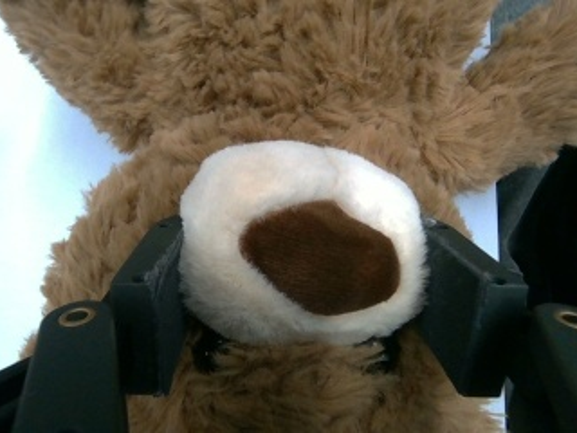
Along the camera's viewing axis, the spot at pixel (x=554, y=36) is 131 mm out.
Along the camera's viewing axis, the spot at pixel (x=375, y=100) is 127 mm out.
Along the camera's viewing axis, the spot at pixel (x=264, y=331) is 84 mm out.
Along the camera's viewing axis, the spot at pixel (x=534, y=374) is 67 mm out.
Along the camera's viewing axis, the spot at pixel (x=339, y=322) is 83 mm out.
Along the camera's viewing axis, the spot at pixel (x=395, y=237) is 86 mm out.
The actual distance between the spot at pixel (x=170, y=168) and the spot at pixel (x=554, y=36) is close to 128 mm.
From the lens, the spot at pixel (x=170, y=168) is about 104 mm away.
